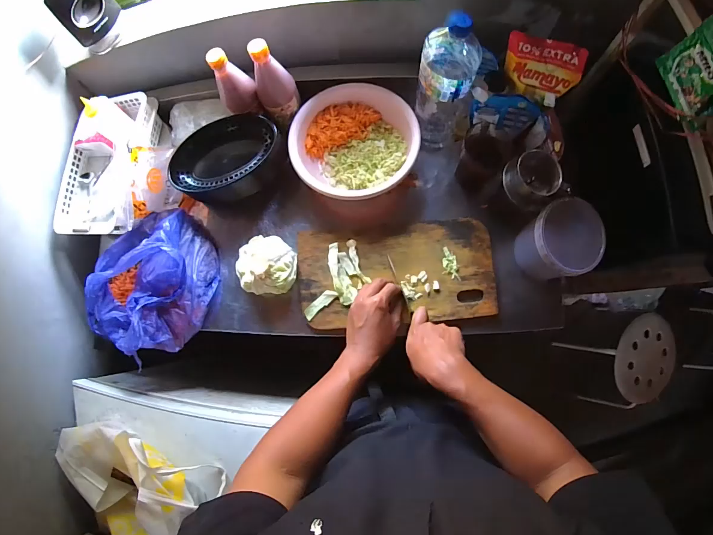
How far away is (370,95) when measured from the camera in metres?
0.640

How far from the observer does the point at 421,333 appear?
54.9 centimetres

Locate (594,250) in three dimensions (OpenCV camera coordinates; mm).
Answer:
(381, -22, 500)

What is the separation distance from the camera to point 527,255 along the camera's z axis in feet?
2.065

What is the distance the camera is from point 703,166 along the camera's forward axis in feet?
1.235

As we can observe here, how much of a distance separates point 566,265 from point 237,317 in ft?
1.905

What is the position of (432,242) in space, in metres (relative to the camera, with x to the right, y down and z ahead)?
(0.135, -0.045, 0.650)

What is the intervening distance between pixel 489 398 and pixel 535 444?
87 mm

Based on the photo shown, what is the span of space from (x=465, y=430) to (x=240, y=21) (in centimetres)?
75.4

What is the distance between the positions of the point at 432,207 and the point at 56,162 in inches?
31.01

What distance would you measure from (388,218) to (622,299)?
89.3 cm

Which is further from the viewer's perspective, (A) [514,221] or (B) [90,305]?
(A) [514,221]

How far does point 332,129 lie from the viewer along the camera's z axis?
658mm

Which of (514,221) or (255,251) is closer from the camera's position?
(255,251)

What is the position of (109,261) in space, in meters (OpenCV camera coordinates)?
(-0.466, -0.005, 0.583)

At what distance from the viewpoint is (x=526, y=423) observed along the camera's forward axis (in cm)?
38.7

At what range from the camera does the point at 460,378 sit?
463 mm

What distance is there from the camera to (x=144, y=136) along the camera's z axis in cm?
61.5

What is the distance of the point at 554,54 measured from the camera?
0.462m

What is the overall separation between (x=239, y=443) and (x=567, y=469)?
504 mm
